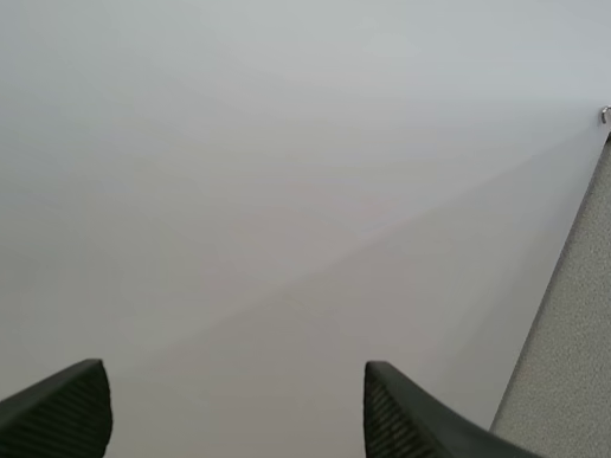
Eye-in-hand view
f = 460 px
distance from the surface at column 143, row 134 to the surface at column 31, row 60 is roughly 9.2 cm
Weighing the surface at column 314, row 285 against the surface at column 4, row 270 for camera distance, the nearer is the surface at column 4, row 270.
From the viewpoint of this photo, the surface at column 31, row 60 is 33.2 cm away.
